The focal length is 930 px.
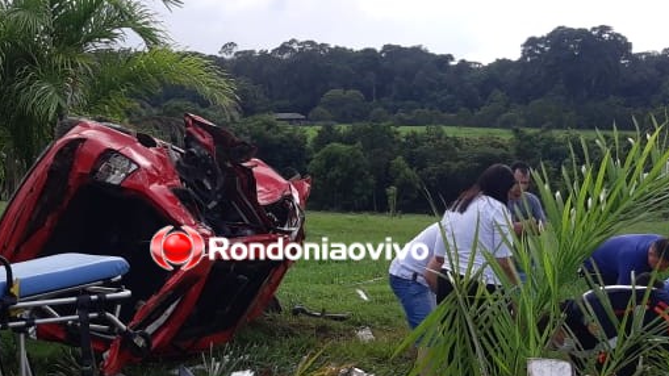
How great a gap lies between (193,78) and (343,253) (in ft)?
23.9

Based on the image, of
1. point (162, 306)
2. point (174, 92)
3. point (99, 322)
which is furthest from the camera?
point (174, 92)

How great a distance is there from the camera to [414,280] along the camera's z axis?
20.7ft

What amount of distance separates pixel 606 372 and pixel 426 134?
3526cm

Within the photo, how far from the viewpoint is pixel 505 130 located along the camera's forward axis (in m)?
38.6

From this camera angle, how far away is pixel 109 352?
20.4 feet

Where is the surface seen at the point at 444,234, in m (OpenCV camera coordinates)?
(0.34, 0.15, 2.92)

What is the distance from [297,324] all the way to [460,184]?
2.67 metres

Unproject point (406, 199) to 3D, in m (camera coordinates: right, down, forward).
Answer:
(2.50, 0.42, 32.64)

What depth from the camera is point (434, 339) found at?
2.97 m

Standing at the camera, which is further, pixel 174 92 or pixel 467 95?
pixel 467 95

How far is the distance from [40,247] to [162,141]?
56.6 inches

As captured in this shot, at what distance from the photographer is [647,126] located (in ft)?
10.6

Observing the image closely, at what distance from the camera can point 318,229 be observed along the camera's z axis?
69.3 ft

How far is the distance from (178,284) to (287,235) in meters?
1.43

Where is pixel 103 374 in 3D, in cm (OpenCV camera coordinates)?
(-158, 127, 621)

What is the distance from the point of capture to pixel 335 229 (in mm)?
21290

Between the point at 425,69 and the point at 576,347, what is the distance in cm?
6795

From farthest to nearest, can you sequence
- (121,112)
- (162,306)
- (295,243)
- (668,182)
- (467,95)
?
1. (467,95)
2. (121,112)
3. (295,243)
4. (162,306)
5. (668,182)

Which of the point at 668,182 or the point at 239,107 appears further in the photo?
the point at 239,107

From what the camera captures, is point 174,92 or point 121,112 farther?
point 174,92

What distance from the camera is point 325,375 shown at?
19.9 ft

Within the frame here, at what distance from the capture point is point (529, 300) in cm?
281
